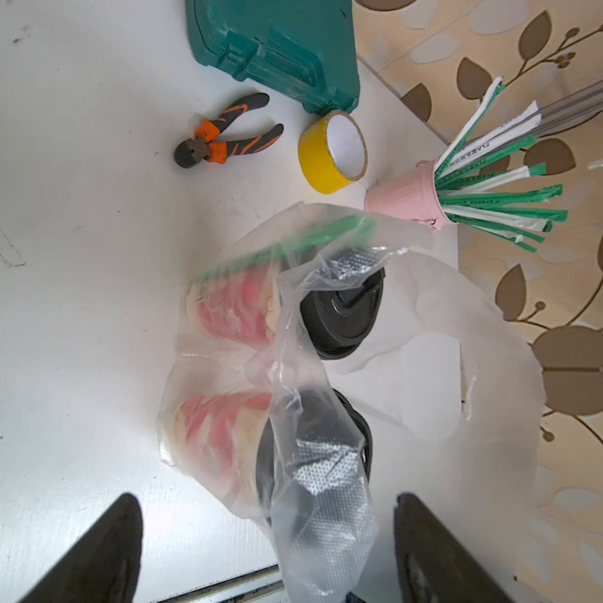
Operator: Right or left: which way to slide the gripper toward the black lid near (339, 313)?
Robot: right
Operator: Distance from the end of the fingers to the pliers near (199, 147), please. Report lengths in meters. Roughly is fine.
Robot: 0.35 m
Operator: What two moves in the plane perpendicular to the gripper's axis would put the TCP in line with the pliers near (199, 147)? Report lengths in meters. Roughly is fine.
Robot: 0.07 m left / 0.07 m up
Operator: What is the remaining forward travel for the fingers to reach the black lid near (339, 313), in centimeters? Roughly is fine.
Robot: 15 cm
